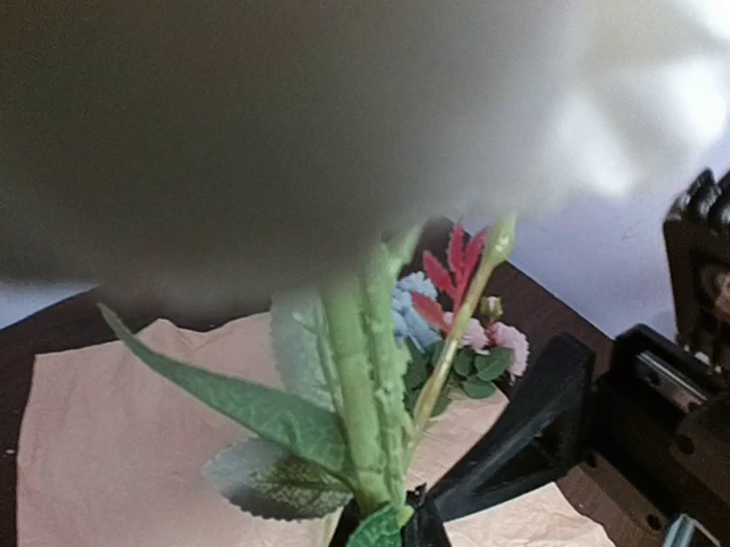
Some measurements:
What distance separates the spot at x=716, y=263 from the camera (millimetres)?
67 mm

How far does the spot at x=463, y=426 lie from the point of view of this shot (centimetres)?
46 cm

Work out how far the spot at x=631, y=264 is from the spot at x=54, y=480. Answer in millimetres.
774 mm

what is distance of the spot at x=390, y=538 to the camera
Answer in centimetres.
7 cm

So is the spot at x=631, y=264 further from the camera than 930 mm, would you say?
No

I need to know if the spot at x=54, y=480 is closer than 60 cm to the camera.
Yes

